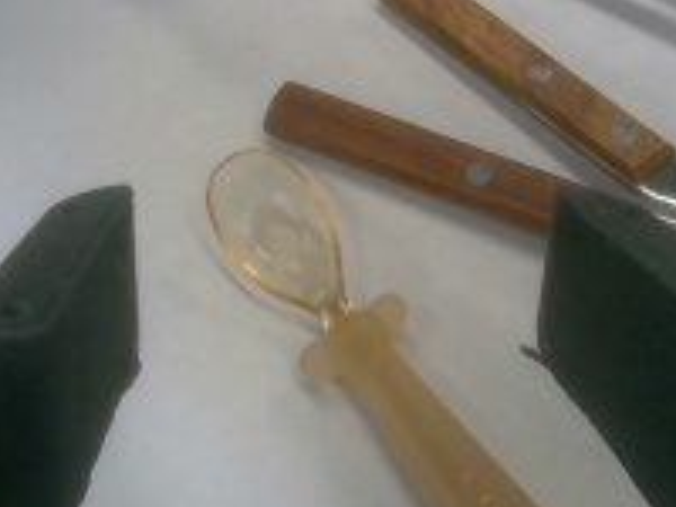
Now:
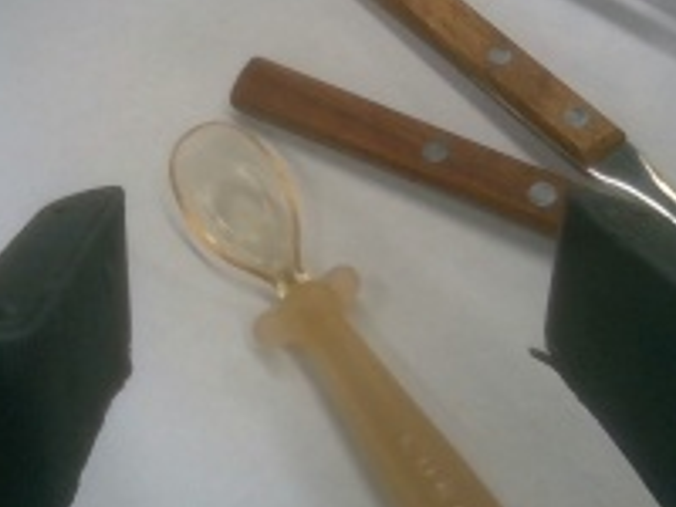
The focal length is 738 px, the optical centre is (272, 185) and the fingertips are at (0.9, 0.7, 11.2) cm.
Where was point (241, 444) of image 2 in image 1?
[290, 482]
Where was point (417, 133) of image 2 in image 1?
[458, 154]
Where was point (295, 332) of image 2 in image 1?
[343, 364]
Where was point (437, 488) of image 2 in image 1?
out of view
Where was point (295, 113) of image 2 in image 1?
[331, 137]
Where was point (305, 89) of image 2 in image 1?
[341, 113]
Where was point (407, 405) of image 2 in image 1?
[464, 439]
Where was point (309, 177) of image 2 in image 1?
[349, 203]
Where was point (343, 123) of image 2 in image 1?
[380, 146]
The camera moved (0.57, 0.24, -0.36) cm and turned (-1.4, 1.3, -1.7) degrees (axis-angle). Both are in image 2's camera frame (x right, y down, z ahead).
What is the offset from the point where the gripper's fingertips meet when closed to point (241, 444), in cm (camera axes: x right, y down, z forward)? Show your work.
Match in image 1: (290, 482)
Lens distortion: small
Corrected for the turn = (290, 482) rotated by (1.4, -1.3, 1.7) degrees = (265, 461)
Disparity in x = 265 - 241 = 24 px
Pixels from centre = 265 - 272 = -7 px
Depth = (focal length * move right - pixels from centre * move ahead) / disparity = (738 * 0.57 - (-7) * (-0.36)) / 24 = (420.66 - 2.52) / 24 = 418.14 / 24 = 17.4 cm
Right of the camera = (x - centre x) * depth / focal length = (241 - 272) * 17.4 / 738 = -0.7 cm
Down from the camera = (y - centre y) * depth / focal length = (444 - 185) * 17.4 / 738 = 6.1 cm
Offset = (right, down, depth) - fingertips = (-0.7, 6.1, 17.4) - (0.9, 0.7, 11.2) = (-1.6, 5.4, 6.2) cm
Is that point where the fingertips would close? no
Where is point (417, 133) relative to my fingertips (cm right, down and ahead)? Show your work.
Match in image 1: (458, 154)
Lens distortion: small
Corrected for the turn = (458, 154) rotated by (1.4, -1.3, 1.7) degrees = (442, 141)
Disparity in x = 442 - 417 = 25 px
Pixels from centre = 442 - 272 = 170 px
Depth = (focal length * move right - pixels from centre * move ahead) / disparity = (738 * 0.57 - 170 * (-0.36)) / 25 = (420.66 - (-61.2)) / 25 = 481.86 / 25 = 19.3 cm
Right of the camera = (x - centre x) * depth / focal length = (417 - 272) * 19.3 / 738 = 3.8 cm
Down from the camera = (y - centre y) * depth / focal length = (133 - 185) * 19.3 / 738 = -1.4 cm
Offset = (right, down, depth) - fingertips = (3.8, -1.4, 19.3) - (0.9, 0.7, 11.2) = (2.9, -2.1, 8.1) cm
Is that point where the fingertips would close? no
